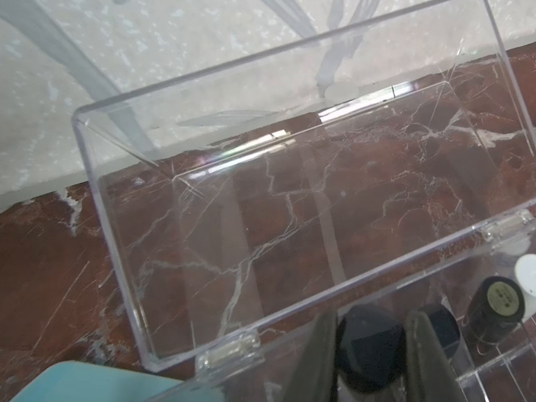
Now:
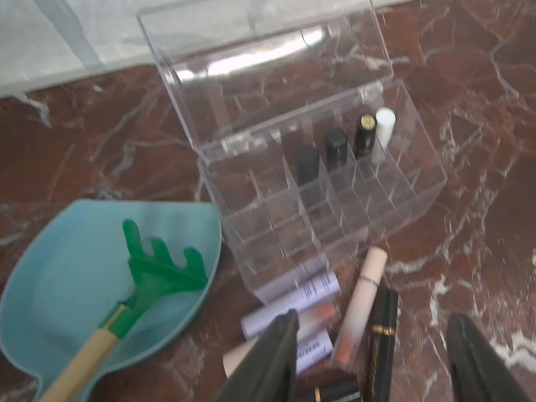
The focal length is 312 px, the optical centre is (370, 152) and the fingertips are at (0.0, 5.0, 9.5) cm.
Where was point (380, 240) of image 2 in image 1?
out of view
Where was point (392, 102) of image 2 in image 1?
out of view
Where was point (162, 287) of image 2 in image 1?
out of view
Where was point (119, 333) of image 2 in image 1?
out of view
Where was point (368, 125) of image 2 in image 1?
[505, 308]
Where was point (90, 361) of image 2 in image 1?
out of view
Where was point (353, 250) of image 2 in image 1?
out of view
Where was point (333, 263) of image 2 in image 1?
out of view
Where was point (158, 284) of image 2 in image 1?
out of view
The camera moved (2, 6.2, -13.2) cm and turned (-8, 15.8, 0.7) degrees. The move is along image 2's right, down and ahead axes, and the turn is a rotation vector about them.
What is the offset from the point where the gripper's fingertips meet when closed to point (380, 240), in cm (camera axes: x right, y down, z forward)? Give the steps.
Same point in image 1: out of view, so can't triangulate
Depth by eye ≈ 30.9 cm
Right of the camera ≈ 1.0 cm
Down from the camera ≈ 8.2 cm
From the fingertips = (right, down, depth) − fingertips = (1.0, 8.2, 30.9) − (0.0, 5.0, 9.5) = (1.0, 3.2, 21.4) cm
Would the fingertips close on that exact spot? no
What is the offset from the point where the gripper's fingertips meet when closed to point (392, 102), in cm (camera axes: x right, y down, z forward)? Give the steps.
Same point in image 1: out of view, so can't triangulate
Depth by eye ≈ 29.8 cm
Right of the camera ≈ 2.1 cm
Down from the camera ≈ -4.5 cm
From the fingertips = (right, down, depth) − fingertips = (2.1, -4.5, 29.8) − (0.0, 5.0, 9.5) = (2.1, -9.5, 20.3) cm
Would the fingertips close on that exact spot? no
